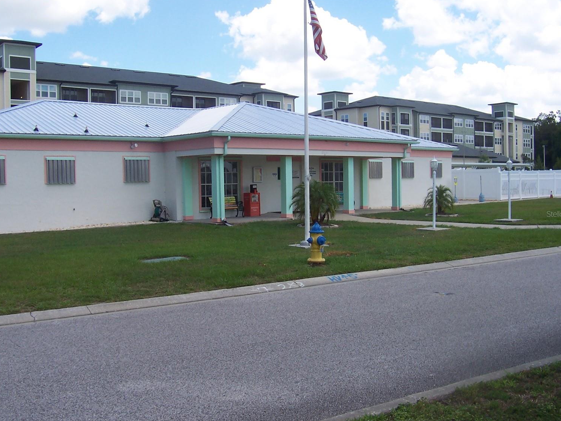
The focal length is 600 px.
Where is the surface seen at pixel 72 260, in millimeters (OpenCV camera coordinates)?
(-4367, 1054, 12533)

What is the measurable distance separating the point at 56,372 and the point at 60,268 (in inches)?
236

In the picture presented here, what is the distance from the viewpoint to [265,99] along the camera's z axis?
74.3 m

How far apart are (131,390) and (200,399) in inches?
26.9

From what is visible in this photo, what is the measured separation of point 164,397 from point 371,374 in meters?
1.99

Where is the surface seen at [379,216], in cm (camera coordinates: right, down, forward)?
(406, 26, 2434)

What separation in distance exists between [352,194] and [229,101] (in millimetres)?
45439

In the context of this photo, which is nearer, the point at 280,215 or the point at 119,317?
the point at 119,317

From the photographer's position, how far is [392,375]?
5.71 m

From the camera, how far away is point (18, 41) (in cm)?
5438

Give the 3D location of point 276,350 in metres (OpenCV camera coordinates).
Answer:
(-0.05, 1.55, 6.60)

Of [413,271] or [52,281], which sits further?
[413,271]

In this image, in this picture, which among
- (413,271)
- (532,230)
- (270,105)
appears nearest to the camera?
(413,271)

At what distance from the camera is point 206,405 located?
16.4 ft

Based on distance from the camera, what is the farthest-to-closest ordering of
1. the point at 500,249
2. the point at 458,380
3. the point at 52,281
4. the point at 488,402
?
the point at 500,249 > the point at 52,281 > the point at 458,380 > the point at 488,402

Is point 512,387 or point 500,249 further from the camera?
point 500,249

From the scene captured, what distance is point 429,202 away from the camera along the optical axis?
25.1 metres

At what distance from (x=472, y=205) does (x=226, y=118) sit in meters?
15.1

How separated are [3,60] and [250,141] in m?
41.0

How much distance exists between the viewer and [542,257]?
13840mm

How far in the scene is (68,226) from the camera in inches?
835

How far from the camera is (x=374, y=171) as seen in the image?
2965cm

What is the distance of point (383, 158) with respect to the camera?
94.9ft
